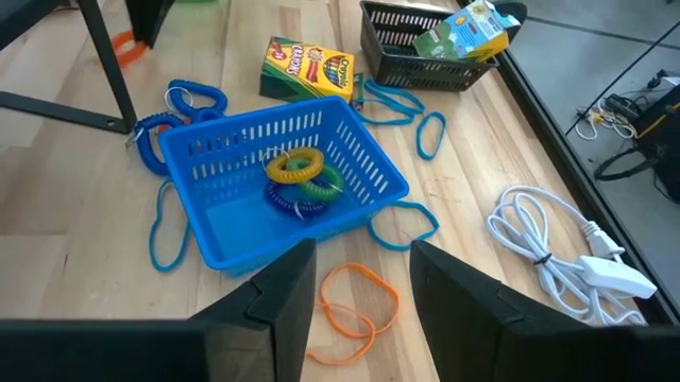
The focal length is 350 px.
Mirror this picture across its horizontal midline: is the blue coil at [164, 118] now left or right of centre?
Left.

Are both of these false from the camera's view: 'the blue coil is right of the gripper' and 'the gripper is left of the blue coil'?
Yes.

